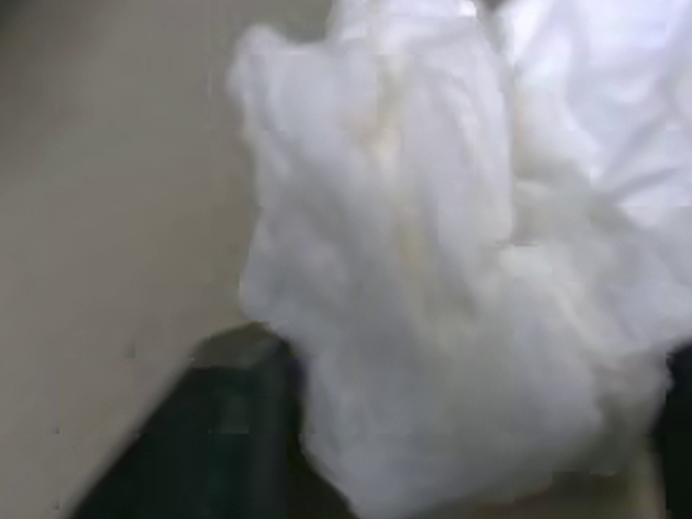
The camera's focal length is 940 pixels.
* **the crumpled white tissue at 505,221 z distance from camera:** 3.1 in
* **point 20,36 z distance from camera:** 4.7 in
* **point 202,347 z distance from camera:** 3.6 in
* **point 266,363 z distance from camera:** 3.2 in
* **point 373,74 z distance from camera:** 3.2 in
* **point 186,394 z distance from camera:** 3.1 in
